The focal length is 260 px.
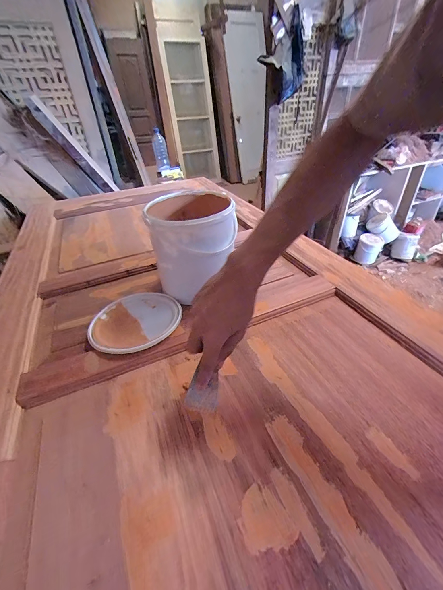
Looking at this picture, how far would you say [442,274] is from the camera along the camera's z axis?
2.103 meters

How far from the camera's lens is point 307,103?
6.900 ft

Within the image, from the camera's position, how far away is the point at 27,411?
15.76 inches

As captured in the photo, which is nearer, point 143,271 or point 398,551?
point 398,551

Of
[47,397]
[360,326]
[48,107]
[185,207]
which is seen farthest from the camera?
[48,107]

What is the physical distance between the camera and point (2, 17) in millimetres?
1275

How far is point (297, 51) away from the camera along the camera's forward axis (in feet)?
6.170

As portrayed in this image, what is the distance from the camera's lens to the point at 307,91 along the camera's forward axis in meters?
2.065

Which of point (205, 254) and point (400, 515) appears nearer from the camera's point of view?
point (400, 515)

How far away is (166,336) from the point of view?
478mm

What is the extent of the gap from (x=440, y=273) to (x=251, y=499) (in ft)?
8.300

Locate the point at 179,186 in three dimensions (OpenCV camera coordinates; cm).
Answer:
(-21.0, -54.4, 132.2)

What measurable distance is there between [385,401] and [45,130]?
70.52 inches

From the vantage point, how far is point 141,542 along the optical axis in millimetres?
273

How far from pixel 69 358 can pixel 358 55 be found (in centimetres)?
286.5

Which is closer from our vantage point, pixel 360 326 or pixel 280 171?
pixel 360 326

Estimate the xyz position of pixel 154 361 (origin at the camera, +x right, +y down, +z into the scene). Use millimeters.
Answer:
(-116, 116, 462)

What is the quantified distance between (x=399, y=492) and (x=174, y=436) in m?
0.267

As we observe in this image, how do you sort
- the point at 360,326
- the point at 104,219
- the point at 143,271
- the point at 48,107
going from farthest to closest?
the point at 48,107, the point at 104,219, the point at 143,271, the point at 360,326

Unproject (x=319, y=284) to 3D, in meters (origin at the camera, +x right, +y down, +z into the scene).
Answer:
(0.220, -0.024, 0.591)

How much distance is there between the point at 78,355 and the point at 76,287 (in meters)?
0.245

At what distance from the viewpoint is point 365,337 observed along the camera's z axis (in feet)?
1.530

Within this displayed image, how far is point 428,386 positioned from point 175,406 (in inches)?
14.50
